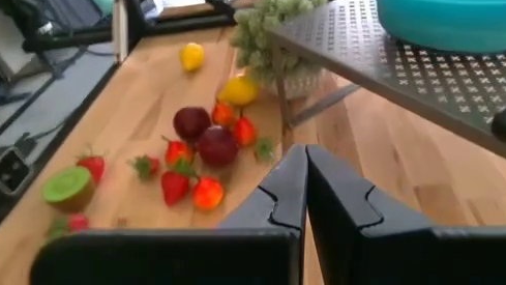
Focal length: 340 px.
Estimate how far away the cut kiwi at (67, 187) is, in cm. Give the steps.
True size ~ 4.7 cm
Edge pixels: (60, 172), (79, 210)
Size in the image = sqrt((79 - 60)**2 + (210 - 172)**2) = 42 px
Distance from the camera = focal length * true size / size in the image = 340 * 4.7 / 42 = 38.0 cm
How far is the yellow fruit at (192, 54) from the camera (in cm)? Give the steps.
True size ~ 4.9 cm
Edge pixels: (192, 43), (192, 70)
Size in the image = 70 - 43 = 27 px
Distance from the camera = focal length * true size / size in the image = 340 * 4.9 / 27 = 61.7 cm
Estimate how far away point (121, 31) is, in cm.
68.0
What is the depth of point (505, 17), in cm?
22.1
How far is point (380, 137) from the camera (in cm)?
40.0
